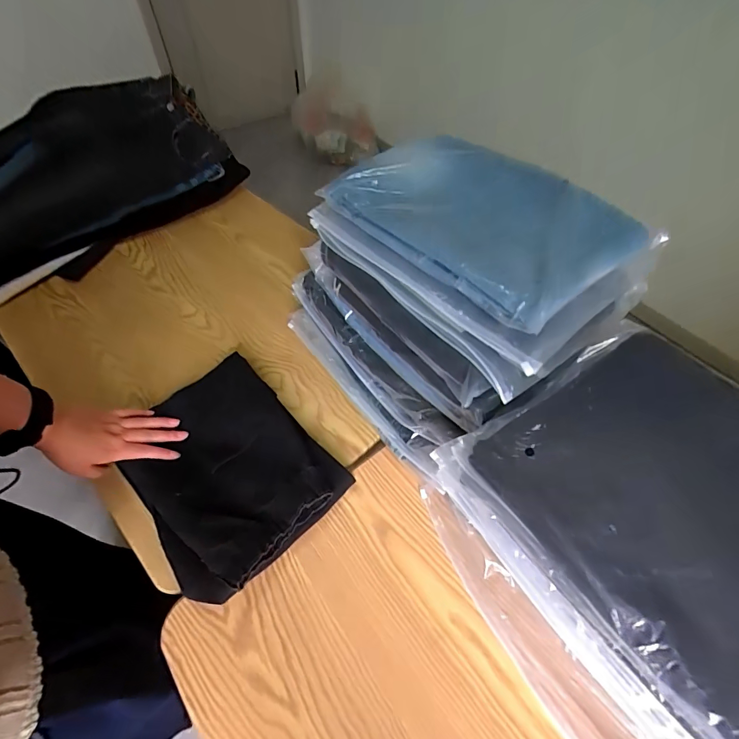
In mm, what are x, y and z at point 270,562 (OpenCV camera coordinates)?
(-118, 231, 479)

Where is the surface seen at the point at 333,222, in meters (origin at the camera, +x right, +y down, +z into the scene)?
(-0.045, -0.184, 0.500)

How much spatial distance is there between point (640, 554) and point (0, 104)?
1.450 metres

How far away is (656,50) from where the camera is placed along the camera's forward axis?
0.334 meters

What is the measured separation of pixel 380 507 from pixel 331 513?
0.218ft

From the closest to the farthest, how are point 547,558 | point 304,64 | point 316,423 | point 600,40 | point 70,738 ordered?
1. point 600,40
2. point 547,558
3. point 70,738
4. point 316,423
5. point 304,64

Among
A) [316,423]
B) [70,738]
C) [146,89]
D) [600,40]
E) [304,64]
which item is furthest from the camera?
[304,64]

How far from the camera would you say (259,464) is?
53.4 cm

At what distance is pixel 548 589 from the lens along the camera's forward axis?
1.243ft

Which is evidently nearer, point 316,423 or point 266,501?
point 266,501

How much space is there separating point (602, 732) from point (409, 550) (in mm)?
253

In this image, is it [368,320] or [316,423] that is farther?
[316,423]

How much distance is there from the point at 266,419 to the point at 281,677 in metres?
0.298

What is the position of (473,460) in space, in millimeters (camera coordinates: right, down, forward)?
(98, 86, 377)

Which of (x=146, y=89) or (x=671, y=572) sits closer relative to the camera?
(x=671, y=572)

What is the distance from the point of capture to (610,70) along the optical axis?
1.068 feet

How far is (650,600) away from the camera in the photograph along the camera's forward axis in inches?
11.47

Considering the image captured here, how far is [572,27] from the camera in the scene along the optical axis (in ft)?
0.774

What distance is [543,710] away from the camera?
1.374 ft

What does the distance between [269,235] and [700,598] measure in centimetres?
86.3

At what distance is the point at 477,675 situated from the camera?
17.12 inches

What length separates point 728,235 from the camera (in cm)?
72.5

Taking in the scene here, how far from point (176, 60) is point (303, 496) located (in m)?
2.700
